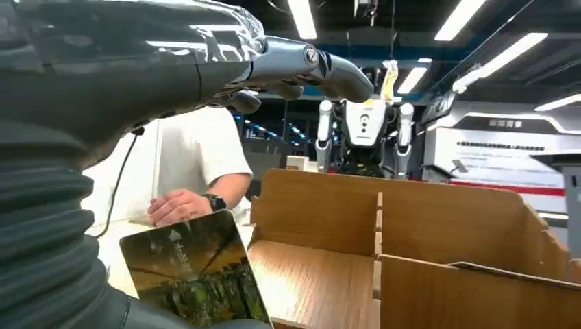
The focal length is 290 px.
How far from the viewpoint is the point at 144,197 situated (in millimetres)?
625

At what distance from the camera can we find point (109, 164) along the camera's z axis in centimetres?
53.3

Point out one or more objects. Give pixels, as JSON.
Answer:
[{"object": "card", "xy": [195, 278]}]
